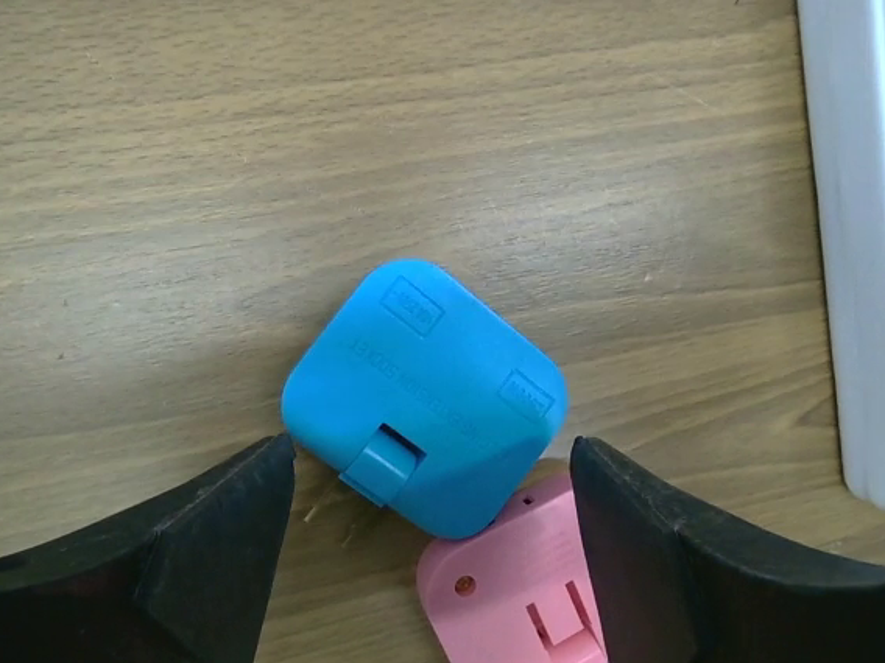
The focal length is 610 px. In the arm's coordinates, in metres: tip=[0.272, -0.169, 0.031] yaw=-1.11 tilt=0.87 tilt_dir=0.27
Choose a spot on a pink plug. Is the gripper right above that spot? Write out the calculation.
Pink plug: pixel (522, 615)
Spot straight below the gripper: (432, 448)
Gap right in the image ≈ 0.027 m
Gap up in the image ≈ -0.048 m
Image right, in the arm's axes = (cos(yaw), sin(yaw)) = (cos(-1.11), sin(-1.11)) = (0.445, -0.896)
Image up, in the arm's axes = (-sin(yaw), cos(yaw)) = (0.896, 0.445)
Move = gap right × image right + gap up × image up = 0.027 × (0.445, -0.896) + (-0.048) × (0.896, 0.445) = (-0.031, -0.046) m
New position = tip + move = (0.272, -0.169) + (-0.031, -0.046) = (0.241, -0.215) m
Distance to move = √((-0.031)² + (-0.046)²) = 0.055 m
Lined up (within 0.02 m)? 0.055 ≥ 0.02, so no
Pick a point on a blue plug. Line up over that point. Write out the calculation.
Blue plug: pixel (421, 397)
Spot straight below the gripper: (432, 448)
Gap right in the image ≈ -0.003 m
Gap up in the image ≈ 0.013 m
Image right, in the arm's axes = (cos(yaw), sin(yaw)) = (cos(-1.11), sin(-1.11)) = (0.445, -0.896)
Image up, in the arm's axes = (-sin(yaw), cos(yaw)) = (0.896, 0.445)
Move = gap right × image right + gap up × image up = -0.003 × (0.445, -0.896) + 0.013 × (0.896, 0.445) = (0.010, 0.008) m
New position = tip + move = (0.272, -0.169) + (0.010, 0.008) = (0.282, -0.161) m
Distance to move = √(0.010² + 0.008²) = 0.013 m
Lined up before moving (within 0.02 m)? 0.013 < 0.02, so yes
